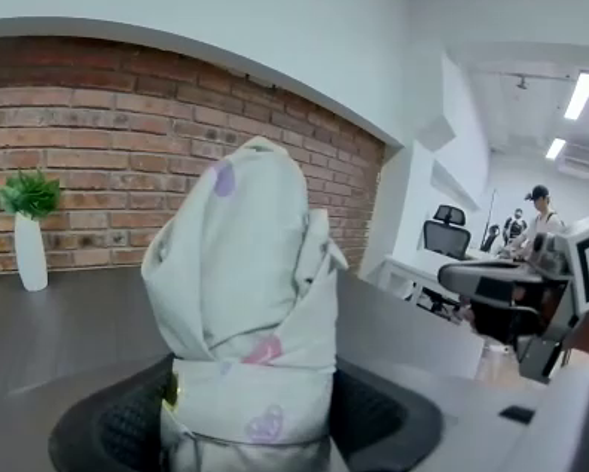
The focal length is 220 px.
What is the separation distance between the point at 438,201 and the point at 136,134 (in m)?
3.00

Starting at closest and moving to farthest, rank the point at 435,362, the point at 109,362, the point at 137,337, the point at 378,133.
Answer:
the point at 109,362
the point at 137,337
the point at 435,362
the point at 378,133

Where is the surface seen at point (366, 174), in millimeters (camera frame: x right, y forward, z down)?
(452, 1377, -375)

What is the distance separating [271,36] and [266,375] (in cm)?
88.1

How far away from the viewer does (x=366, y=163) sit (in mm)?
1348

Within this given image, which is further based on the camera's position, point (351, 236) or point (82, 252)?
point (351, 236)

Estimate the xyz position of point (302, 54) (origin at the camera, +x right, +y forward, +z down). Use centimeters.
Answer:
(5.4, 69.7, -65.5)

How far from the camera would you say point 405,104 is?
4.174 feet

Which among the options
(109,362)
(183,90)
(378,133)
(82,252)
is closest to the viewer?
(109,362)

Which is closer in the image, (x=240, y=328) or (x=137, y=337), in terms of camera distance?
(x=240, y=328)

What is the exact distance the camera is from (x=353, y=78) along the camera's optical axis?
2.951 feet

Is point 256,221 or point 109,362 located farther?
point 109,362

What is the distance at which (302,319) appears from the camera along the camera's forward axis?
0.247ft

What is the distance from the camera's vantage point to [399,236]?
1.44 metres

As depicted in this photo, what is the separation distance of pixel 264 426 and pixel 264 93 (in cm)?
95.1

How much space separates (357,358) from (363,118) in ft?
3.33

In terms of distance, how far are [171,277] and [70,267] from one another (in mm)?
742

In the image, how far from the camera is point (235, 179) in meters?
0.09

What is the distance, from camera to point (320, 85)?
2.569ft

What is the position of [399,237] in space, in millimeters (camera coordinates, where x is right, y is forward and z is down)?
(688, 1450, 7)

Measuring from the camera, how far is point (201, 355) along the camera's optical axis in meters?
0.07

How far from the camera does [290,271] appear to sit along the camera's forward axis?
0.267 ft

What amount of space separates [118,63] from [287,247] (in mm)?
785
